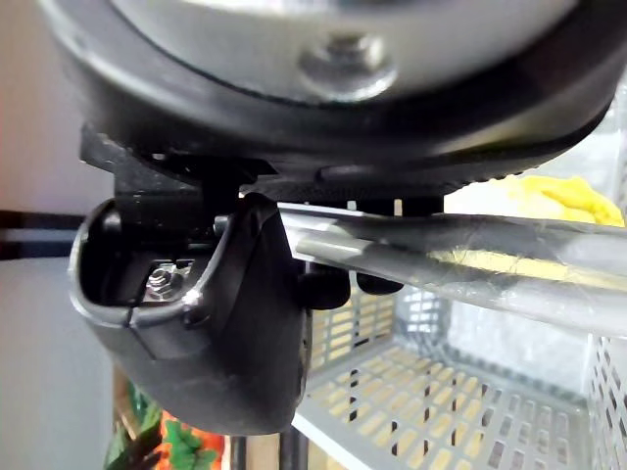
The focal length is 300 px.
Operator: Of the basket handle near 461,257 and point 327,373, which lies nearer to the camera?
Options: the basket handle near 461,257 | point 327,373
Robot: the basket handle near 461,257
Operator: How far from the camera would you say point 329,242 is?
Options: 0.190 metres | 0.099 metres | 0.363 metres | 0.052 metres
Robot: 0.099 metres
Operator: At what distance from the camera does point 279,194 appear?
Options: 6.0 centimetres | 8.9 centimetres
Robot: 8.9 centimetres
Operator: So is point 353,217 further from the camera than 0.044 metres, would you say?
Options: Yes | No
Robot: Yes
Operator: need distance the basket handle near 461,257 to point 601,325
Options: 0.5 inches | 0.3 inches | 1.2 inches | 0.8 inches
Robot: 1.2 inches
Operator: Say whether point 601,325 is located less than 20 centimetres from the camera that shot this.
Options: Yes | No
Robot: Yes
